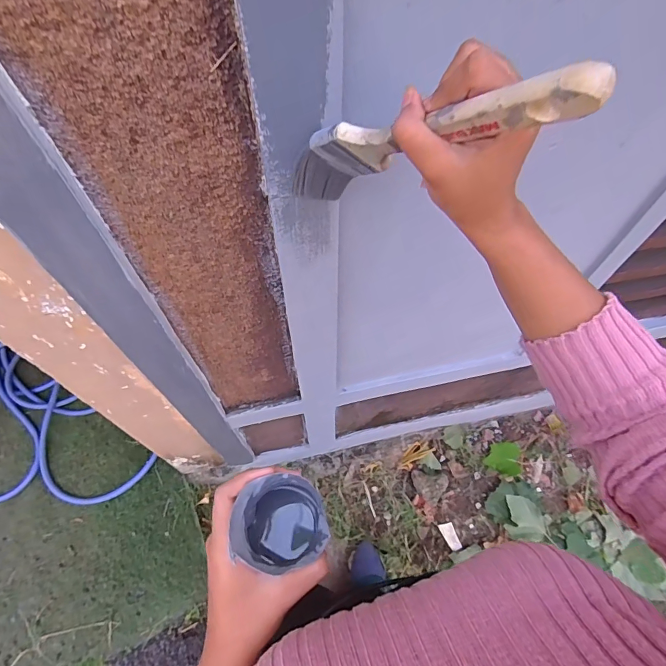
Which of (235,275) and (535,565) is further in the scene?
(235,275)

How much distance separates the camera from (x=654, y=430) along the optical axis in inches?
10.27

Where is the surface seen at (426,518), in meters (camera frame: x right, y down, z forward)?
(0.279, 0.554, 1.212)

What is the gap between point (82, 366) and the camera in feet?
1.922

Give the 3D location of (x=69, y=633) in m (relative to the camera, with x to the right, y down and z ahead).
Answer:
(-0.663, 0.756, 1.022)

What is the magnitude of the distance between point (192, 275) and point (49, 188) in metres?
0.170

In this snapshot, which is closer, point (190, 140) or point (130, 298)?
point (190, 140)

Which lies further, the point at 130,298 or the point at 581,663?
the point at 130,298

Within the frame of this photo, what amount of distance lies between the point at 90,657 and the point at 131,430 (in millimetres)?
666

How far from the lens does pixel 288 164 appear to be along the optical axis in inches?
14.42

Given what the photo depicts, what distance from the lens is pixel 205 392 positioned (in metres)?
0.715

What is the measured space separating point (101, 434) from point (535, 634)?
1.302m

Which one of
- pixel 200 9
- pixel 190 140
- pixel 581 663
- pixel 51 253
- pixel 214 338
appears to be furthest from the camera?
pixel 214 338

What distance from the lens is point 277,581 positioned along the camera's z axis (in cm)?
27.8

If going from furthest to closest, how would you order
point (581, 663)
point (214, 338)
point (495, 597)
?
point (214, 338)
point (495, 597)
point (581, 663)

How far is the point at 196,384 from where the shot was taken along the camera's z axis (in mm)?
679

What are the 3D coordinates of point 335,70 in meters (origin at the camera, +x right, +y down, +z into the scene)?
(0.002, -0.197, 0.304)

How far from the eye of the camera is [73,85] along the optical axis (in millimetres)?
288

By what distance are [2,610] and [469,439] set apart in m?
1.376

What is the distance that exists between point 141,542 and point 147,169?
1089 mm

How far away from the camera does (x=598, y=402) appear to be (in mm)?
289

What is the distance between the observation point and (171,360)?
0.592m

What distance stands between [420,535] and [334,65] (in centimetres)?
121.7
